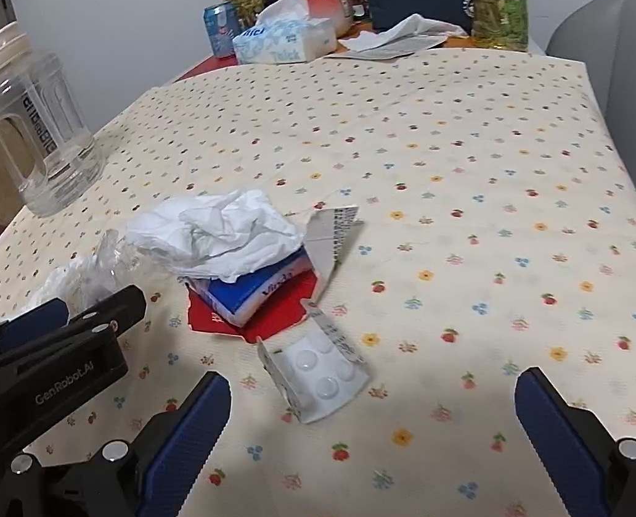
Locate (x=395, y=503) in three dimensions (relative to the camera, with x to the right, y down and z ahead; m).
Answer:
(0.026, 0.093, 0.120)

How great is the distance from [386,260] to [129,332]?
0.529 feet

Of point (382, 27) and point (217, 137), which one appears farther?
point (382, 27)

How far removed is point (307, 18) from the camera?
477 mm

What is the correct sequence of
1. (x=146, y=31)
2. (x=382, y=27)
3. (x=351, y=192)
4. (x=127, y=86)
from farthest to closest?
(x=127, y=86) → (x=146, y=31) → (x=382, y=27) → (x=351, y=192)

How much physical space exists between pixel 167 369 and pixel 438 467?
14.3cm

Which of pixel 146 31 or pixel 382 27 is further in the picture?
pixel 146 31

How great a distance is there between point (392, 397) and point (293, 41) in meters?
0.486

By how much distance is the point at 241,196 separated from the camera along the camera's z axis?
209 millimetres

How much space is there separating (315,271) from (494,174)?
149 millimetres

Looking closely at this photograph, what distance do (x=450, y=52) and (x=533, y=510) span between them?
0.492 metres

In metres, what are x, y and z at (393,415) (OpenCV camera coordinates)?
(0.030, 0.065, 0.146)

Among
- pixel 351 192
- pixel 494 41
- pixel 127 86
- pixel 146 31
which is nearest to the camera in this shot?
pixel 351 192

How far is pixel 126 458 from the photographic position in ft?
0.225

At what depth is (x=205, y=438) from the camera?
0.094 metres

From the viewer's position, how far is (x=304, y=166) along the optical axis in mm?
290

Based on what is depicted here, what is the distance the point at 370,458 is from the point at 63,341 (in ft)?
0.414

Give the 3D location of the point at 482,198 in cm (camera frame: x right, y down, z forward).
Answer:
(10.5, -4.0, 22.6)

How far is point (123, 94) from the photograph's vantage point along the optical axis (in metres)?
1.192

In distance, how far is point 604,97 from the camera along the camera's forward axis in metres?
0.460

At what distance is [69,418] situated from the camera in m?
0.175

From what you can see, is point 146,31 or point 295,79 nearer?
point 295,79

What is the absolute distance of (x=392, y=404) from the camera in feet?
0.491
